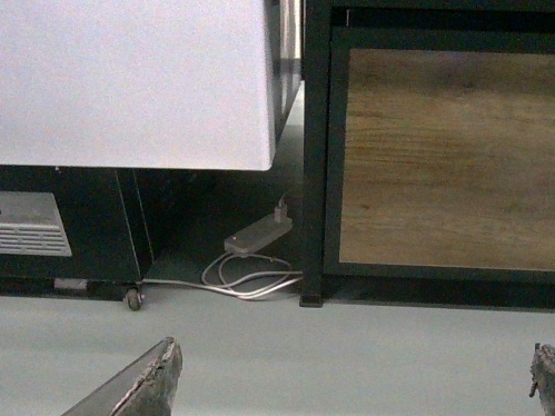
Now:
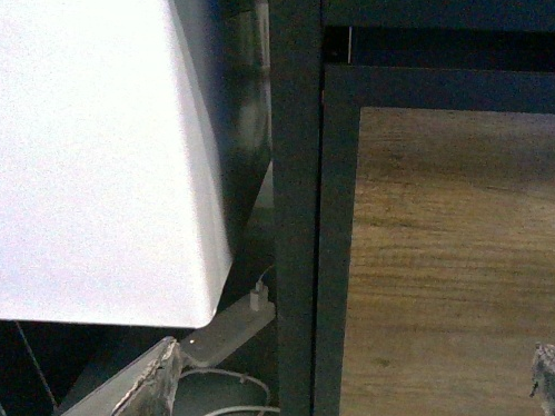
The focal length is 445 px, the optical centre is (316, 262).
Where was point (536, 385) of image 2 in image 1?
on the gripper
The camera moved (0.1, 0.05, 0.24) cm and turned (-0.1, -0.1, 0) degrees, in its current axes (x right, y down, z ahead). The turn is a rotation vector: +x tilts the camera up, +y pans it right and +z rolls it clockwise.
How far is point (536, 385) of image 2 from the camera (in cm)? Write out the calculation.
Same point in image 1: it moves with the camera, so can't triangulate
Depth by eye ≈ 9.9 cm
